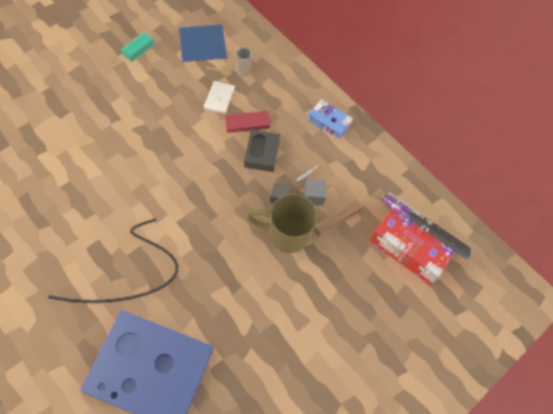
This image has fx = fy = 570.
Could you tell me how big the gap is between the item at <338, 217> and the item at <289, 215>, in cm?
0.9 cm
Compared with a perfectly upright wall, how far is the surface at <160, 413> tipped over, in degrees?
90 degrees
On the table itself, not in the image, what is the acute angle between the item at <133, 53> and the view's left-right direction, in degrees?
50 degrees
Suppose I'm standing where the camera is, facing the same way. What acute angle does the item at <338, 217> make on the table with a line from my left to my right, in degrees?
34 degrees
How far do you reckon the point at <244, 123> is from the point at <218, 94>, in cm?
9.5 cm
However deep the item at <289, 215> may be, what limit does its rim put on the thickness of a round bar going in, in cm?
7.9 cm
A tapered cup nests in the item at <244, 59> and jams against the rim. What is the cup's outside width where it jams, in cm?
3.0 cm
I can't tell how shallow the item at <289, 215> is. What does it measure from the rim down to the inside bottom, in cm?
8.3 cm
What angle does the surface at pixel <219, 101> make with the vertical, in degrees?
90 degrees
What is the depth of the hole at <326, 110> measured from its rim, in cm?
1.1 cm
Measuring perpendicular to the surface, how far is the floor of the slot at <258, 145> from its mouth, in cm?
1.2 cm
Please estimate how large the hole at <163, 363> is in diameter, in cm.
3.0 cm
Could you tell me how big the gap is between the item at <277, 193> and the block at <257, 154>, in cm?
3.7 cm
